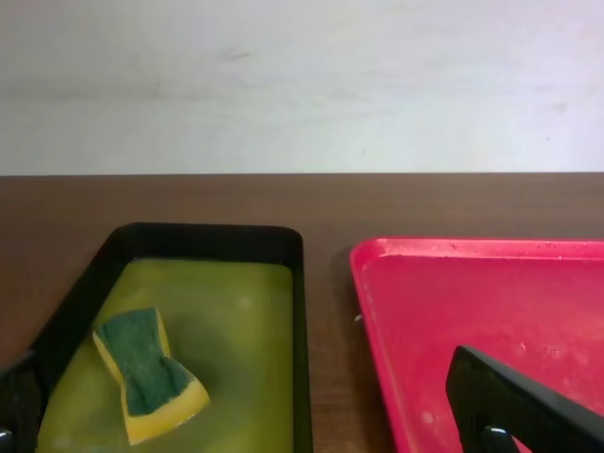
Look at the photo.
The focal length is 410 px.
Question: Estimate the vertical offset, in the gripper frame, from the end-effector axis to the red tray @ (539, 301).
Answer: It's 14.6 cm down.

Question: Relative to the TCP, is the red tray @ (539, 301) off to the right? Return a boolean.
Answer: True

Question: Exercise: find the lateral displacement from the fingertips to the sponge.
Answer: It comes to 5.4 cm left.

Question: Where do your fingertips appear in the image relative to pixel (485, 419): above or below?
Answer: In the image, the fingertips are above pixel (485, 419).

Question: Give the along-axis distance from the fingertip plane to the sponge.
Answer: The sponge: 11.5 cm.

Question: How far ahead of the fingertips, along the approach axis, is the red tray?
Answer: Approx. 22.6 cm.

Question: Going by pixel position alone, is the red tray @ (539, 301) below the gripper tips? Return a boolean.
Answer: False.

